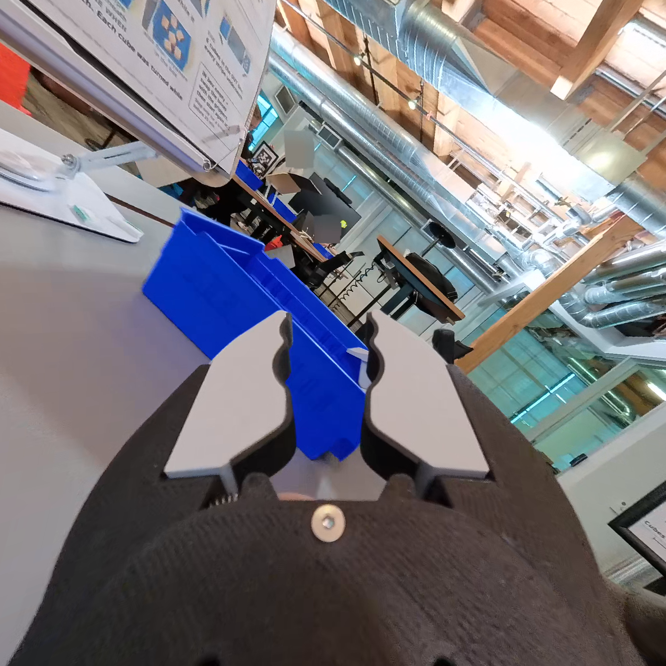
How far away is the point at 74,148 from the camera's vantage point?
1.473 feet

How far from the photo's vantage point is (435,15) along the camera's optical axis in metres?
2.27

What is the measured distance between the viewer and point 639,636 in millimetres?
287

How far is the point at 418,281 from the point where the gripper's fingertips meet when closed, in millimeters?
1799

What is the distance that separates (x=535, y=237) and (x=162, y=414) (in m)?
4.69

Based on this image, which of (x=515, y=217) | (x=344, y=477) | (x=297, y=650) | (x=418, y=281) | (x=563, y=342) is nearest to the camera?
(x=297, y=650)

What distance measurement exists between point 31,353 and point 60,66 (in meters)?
0.21

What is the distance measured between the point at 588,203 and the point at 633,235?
730 mm

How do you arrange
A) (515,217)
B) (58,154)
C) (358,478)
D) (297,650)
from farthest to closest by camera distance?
1. (515,217)
2. (58,154)
3. (358,478)
4. (297,650)

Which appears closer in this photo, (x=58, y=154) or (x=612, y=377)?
(x=58, y=154)

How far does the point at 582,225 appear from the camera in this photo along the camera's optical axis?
8.128 ft

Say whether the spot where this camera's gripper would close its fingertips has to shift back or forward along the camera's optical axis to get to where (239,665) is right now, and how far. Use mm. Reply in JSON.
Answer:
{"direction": "back", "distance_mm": 108}

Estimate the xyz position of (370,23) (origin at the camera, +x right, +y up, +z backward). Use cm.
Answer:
(35.1, 289.0, -260.9)

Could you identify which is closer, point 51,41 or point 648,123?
point 51,41

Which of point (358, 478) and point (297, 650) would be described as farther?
point (358, 478)

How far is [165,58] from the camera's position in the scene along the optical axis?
26.2 cm

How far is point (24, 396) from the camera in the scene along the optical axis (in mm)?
155

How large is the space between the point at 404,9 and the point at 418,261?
225.2cm

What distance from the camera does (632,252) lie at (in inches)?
87.44

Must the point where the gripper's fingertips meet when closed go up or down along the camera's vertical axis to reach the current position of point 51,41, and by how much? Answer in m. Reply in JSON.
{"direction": "up", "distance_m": 0.186}

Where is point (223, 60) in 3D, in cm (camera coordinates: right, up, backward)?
(-12.5, 31.0, -31.8)

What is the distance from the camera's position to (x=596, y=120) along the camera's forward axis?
248.4cm

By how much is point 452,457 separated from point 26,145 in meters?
0.55

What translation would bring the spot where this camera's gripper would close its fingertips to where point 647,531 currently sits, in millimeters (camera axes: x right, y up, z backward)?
(704, -454, -481)

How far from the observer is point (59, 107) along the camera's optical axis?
2.67m

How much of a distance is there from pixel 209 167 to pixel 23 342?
271mm

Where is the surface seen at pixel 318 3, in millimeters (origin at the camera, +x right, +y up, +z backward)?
(-208, 4769, -4046)
